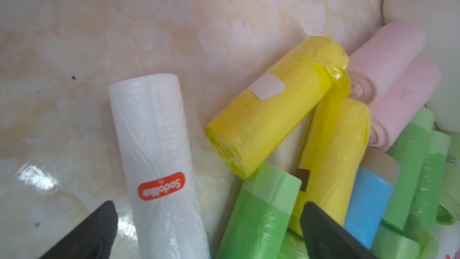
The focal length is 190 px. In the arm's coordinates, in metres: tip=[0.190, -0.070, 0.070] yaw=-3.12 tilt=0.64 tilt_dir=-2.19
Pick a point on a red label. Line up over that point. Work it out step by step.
Red label: pixel (162, 186)
Spot straight below the gripper: (192, 191)
Error right in the image: about -0.019 m
Error up in the image: about 0.005 m
Image right, in the arm's axes = (cos(yaw), sin(yaw)) = (cos(-3.12), sin(-3.12)) = (-1.000, -0.022)
Image up, in the arm's axes = (-sin(yaw), cos(yaw)) = (0.022, -1.000)
Move = error right * image right + error up * image up = -0.019 * (-1.000, -0.022) + 0.005 * (0.022, -1.000) = (0.019, -0.005) m
New position = tip + move = (0.190, -0.070) + (0.019, -0.005) = (0.209, -0.075) m
Length of the move = sqrt(0.019^2 + (-0.005)^2) = 0.01965 m
Already lined up (within 0.02 m)? 0.01965 < 0.02, so yes
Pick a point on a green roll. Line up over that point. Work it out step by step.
Green roll: pixel (260, 217)
Spot straight below the gripper: (192, 191)
Error right in the image: about 0.053 m
Error up in the image: about -0.026 m
Image right, in the arm's axes = (cos(yaw), sin(yaw)) = (cos(-3.12), sin(-3.12)) = (-1.000, -0.022)
Image up, in the arm's axes = (-sin(yaw), cos(yaw)) = (0.022, -1.000)
Move = error right * image right + error up * image up = 0.053 * (-1.000, -0.022) + (-0.026) * (0.022, -1.000) = (-0.054, 0.025) m
New position = tip + move = (0.190, -0.070) + (-0.054, 0.025) = (0.136, -0.045) m
Length of the move = sqrt((-0.054)^2 + 0.025^2) = 0.060 m
Already lined up (within 0.02 m)? 0.060 >= 0.02, so no
